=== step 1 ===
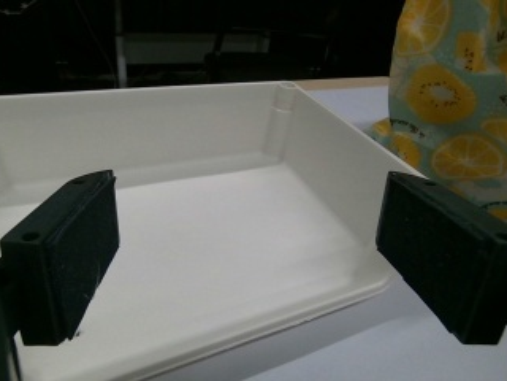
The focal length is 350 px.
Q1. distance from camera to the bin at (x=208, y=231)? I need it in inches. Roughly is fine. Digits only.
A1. 11

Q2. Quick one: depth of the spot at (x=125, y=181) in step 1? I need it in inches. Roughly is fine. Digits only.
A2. 12

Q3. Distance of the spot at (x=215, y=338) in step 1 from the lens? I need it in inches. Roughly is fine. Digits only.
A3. 7

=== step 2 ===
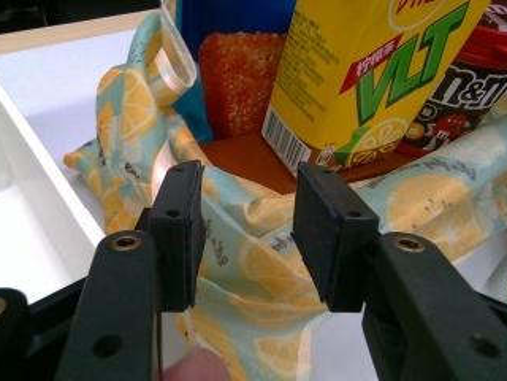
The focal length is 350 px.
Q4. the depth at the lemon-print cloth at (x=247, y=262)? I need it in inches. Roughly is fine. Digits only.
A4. 5

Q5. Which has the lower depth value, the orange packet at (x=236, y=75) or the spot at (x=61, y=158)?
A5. orange packet at (x=236, y=75)

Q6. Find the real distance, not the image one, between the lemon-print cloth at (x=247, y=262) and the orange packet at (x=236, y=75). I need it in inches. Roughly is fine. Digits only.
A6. 4

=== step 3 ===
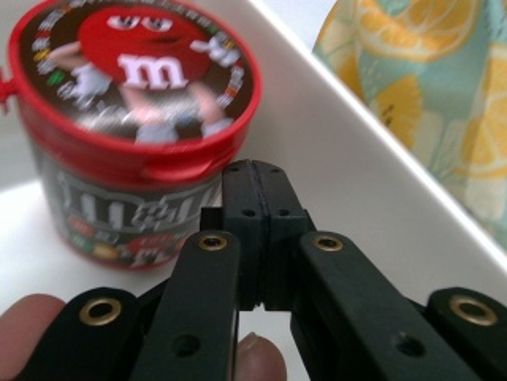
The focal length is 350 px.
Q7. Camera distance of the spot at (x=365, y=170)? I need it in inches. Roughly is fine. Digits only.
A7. 4

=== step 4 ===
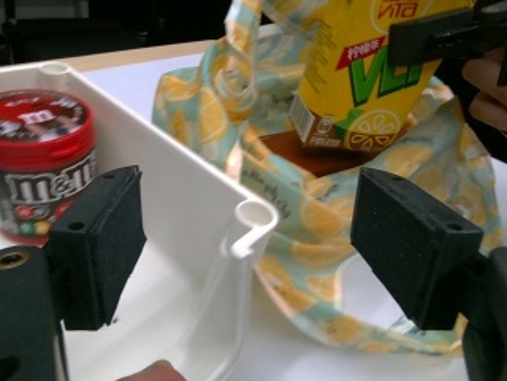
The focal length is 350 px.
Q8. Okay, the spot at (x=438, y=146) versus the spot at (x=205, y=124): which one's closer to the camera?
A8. spot at (x=205, y=124)

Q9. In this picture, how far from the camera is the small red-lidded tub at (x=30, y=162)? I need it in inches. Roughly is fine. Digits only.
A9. 7

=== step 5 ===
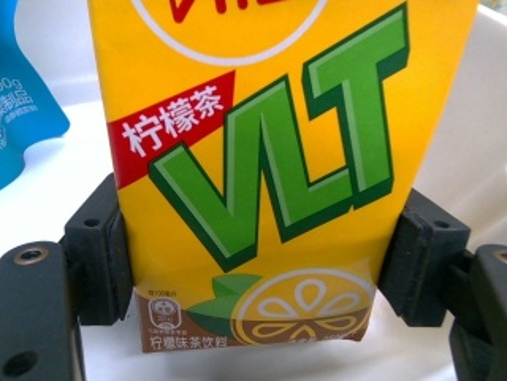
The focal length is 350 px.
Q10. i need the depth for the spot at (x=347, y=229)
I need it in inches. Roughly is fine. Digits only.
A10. 3

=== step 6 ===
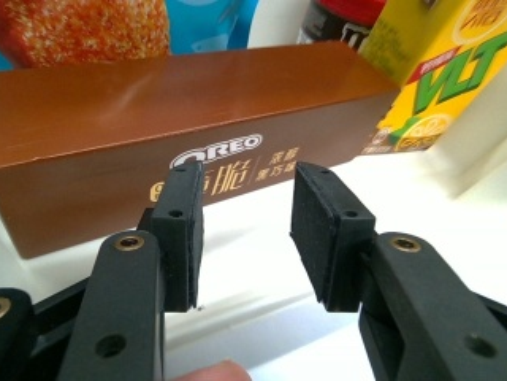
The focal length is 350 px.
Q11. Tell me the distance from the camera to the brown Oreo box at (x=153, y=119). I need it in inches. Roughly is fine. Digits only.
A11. 5

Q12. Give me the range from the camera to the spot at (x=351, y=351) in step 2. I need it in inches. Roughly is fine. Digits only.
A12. 7

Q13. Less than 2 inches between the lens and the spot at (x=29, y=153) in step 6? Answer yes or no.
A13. No.

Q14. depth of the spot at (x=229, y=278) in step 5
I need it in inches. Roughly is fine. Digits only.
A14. 3

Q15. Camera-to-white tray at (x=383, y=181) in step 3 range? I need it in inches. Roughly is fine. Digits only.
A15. 4

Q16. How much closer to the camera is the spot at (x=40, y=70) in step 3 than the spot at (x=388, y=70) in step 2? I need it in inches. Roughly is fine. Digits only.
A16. 3

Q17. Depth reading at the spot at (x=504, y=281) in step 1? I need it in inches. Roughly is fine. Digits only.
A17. 3

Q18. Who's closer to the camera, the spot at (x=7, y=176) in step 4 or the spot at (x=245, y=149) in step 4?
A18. spot at (x=7, y=176) in step 4

